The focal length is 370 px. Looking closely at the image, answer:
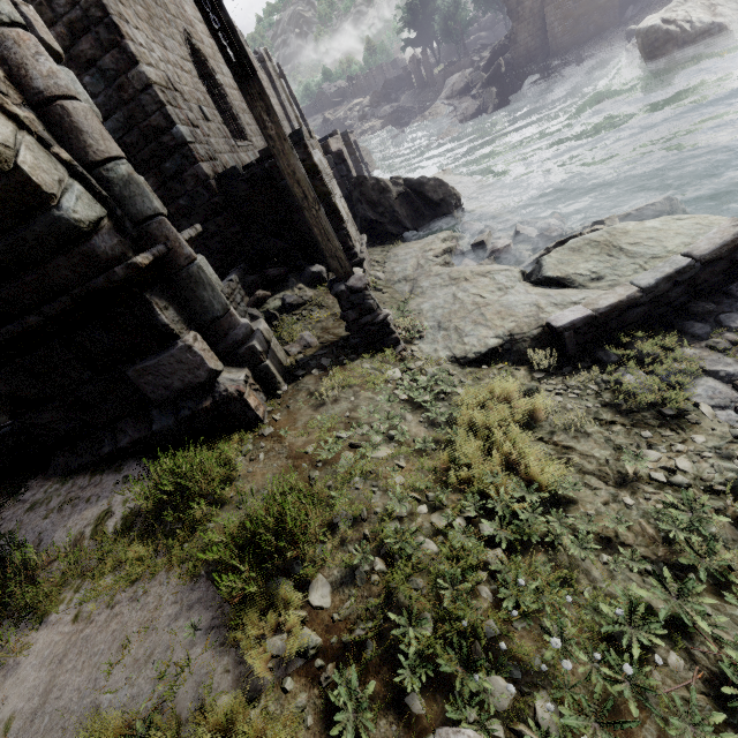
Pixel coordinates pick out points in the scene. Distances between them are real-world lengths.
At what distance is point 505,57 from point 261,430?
51.0m

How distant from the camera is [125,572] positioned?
3.52 metres

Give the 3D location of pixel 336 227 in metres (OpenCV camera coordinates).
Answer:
(-0.79, -3.41, 8.91)

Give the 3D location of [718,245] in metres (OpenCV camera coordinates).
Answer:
(4.46, -1.58, 4.70)

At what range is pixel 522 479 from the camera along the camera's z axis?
3697 mm

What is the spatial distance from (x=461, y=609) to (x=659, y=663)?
114 centimetres

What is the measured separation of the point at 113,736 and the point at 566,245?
884 cm

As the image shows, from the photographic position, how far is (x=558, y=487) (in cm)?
340

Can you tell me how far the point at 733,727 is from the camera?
2.00 metres

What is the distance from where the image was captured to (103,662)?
287 cm

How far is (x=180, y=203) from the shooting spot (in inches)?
327

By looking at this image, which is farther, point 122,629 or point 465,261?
point 465,261

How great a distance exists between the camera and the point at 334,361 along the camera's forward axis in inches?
231

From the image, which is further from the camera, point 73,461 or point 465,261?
point 465,261

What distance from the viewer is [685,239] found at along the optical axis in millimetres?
6254

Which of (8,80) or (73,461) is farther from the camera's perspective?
(73,461)

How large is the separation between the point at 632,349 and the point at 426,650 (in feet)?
13.7

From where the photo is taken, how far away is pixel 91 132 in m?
3.95

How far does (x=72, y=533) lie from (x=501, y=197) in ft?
49.8

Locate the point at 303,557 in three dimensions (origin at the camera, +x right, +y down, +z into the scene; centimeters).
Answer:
(-56, 163, 319)

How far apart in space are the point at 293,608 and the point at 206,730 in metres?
0.82

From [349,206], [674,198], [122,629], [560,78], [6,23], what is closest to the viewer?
[122,629]

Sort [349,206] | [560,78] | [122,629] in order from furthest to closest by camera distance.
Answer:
[560,78]
[349,206]
[122,629]
